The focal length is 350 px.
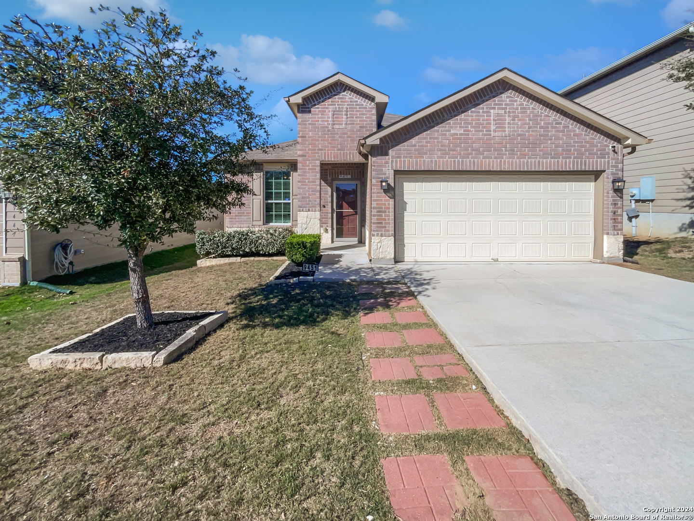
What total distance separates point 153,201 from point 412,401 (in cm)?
332

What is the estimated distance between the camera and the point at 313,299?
6316mm

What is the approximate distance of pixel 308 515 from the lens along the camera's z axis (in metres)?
2.01

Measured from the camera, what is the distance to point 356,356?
161 inches

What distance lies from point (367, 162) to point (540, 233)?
5.33 meters

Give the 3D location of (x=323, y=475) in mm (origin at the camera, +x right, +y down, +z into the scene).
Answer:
(-154, 1390, 2289)

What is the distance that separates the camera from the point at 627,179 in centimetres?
1469

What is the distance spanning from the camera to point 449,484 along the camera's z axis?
7.22 ft

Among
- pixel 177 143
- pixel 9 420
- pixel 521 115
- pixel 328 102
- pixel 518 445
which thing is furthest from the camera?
pixel 328 102

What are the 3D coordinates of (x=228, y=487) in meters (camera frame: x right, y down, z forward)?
(-0.74, 1.42, 2.21)

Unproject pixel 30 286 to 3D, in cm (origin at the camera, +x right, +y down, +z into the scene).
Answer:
(-767, 64, 859)

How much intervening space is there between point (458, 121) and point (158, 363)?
8.56 meters

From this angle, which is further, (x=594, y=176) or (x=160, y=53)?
(x=594, y=176)

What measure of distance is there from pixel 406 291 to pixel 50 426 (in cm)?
533

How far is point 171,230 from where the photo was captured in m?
4.29

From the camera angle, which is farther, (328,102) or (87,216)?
(328,102)

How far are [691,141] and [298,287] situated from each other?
14.1 metres

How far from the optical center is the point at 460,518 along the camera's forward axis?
195 cm

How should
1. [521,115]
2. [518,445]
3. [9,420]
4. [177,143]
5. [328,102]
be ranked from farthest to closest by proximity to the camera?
[328,102], [521,115], [177,143], [9,420], [518,445]

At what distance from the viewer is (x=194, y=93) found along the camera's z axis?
433 centimetres

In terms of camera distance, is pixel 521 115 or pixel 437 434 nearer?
pixel 437 434

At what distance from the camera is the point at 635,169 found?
1414 centimetres

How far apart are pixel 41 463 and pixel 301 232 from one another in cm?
1007
